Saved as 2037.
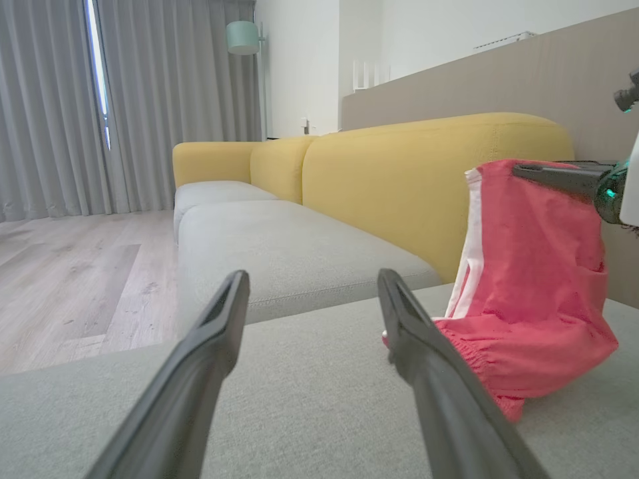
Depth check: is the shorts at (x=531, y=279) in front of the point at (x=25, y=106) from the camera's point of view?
Yes.
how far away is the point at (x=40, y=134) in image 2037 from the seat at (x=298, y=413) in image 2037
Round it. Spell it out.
Three hundred seventy-seven centimetres.
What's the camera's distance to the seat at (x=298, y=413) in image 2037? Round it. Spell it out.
Twenty-six centimetres.
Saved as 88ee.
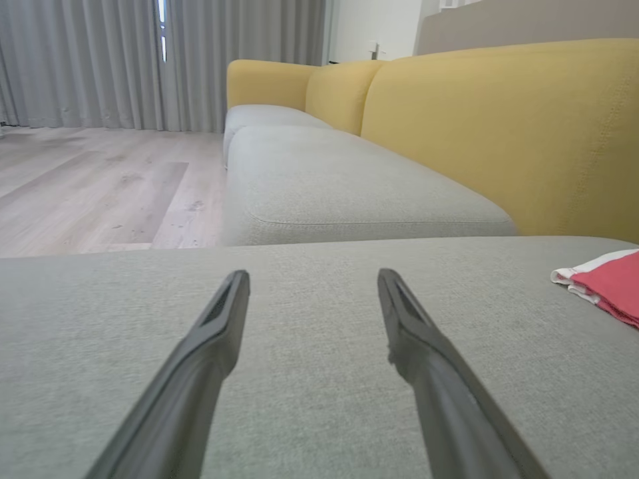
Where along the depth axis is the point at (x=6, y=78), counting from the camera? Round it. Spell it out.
Two hundred seventy-one centimetres.
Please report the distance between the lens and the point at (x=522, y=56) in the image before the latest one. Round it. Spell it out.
Ninety-one centimetres.
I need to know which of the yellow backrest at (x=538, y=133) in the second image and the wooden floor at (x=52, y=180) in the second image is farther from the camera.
The wooden floor.
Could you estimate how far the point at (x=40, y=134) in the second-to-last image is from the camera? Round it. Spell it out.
Two hundred eighty-four centimetres.
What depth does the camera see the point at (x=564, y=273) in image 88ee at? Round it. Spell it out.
Thirty centimetres.
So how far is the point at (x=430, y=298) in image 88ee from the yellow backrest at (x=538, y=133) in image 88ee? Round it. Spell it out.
Fifty-nine centimetres.
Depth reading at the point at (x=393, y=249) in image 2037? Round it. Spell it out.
Eighty-three centimetres.
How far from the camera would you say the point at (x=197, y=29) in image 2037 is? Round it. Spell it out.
Three hundred seventeen centimetres.
